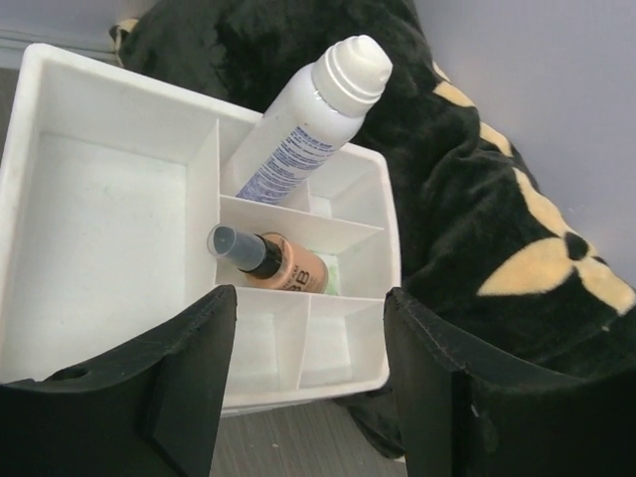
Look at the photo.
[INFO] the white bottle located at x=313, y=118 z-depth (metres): 0.208
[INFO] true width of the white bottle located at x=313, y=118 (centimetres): 4.2
